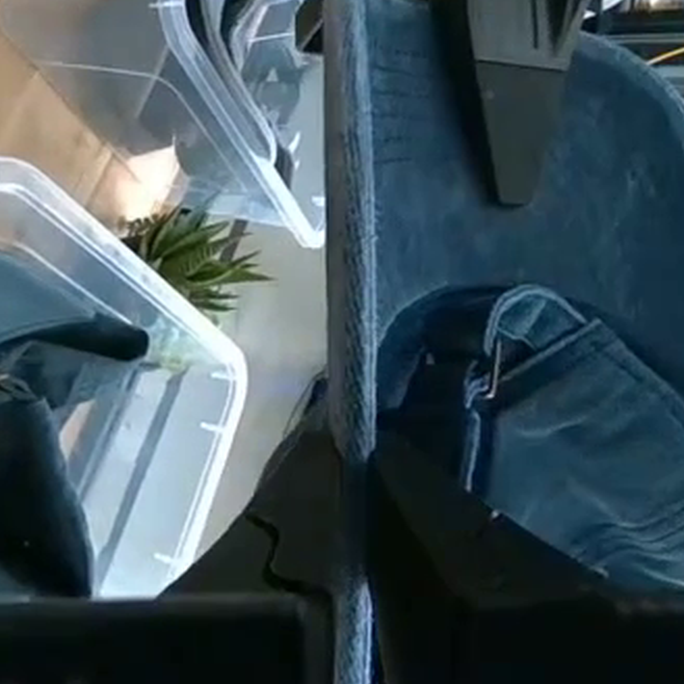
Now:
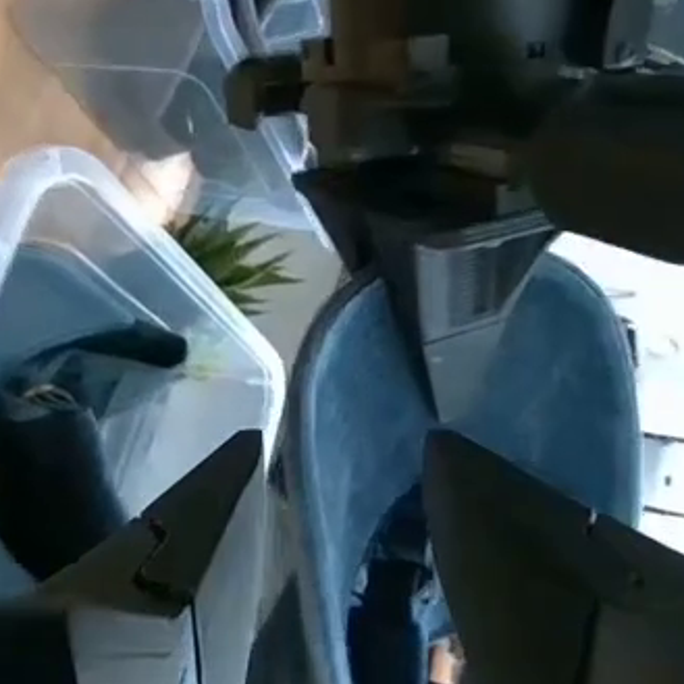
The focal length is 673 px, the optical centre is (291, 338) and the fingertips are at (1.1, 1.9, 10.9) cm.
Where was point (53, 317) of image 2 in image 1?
[9, 311]
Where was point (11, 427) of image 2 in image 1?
out of view
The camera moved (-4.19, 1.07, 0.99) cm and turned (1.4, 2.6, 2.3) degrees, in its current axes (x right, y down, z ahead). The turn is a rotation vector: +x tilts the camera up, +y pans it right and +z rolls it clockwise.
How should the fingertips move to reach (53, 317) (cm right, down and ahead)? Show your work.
Same point in image 1: (9, 311)
Lens distortion: small
Without the rotation = (9, 311) rotated by (-1.4, -2.6, -2.3) degrees = (-28, 339)
Shift in x = -28 - 53 = -81 px
Pixels from centre = -28 - 291 = -319 px
Depth = (focal length * move right - pixels from centre * move ahead) / shift = (673 * (-4.19) - (-319) * 0.99) / (-81) = (-2819.87 - (-315.81)) / (-81) = -2504.06 / (-81) = 30.9 cm
Right of the camera = (x - centre x) * depth / focal length = (53 - 291) * 30.9 / 673 = -10.9 cm
Down from the camera = (y - centre y) * depth / focal length = (317 - 338) * 30.9 / 673 = -1.0 cm
From the fingertips = (right, down, depth) - fingertips = (-10.9, -1.0, 30.9) - (1.1, 1.9, 10.9) = (-12.0, -2.9, 20.0) cm
Between the fingers? no
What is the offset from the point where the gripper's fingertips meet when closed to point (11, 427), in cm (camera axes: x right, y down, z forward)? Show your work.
Same point in image 1: out of view, so can't triangulate
Depth ≈ 31.7 cm
Right of the camera = (x - centre x) * depth / focal length = (11 - 291) * 31.7 / 673 = -13.2 cm
Down from the camera = (y - centre y) * depth / focal length = (427 - 338) * 31.7 / 673 = 4.2 cm
From the fingertips = (right, down, depth) - fingertips = (-13.2, 4.2, 31.7) - (1.1, 1.9, 10.9) = (-14.3, 2.3, 20.8) cm
Between the fingers? no
